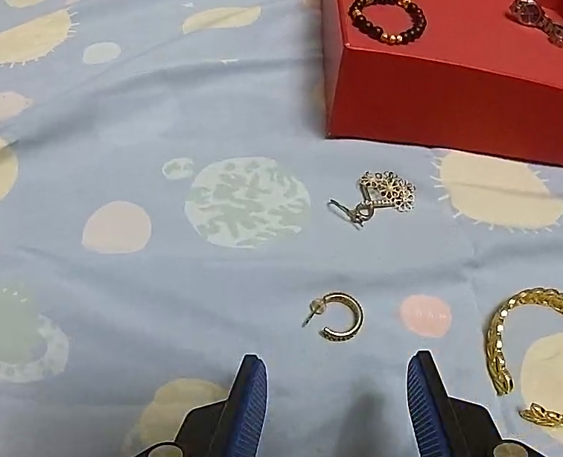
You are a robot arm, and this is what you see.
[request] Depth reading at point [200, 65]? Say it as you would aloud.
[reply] Twenty-four centimetres.
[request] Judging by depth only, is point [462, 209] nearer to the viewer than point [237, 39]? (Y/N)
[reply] Y.
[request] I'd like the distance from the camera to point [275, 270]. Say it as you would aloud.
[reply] Seventeen centimetres.
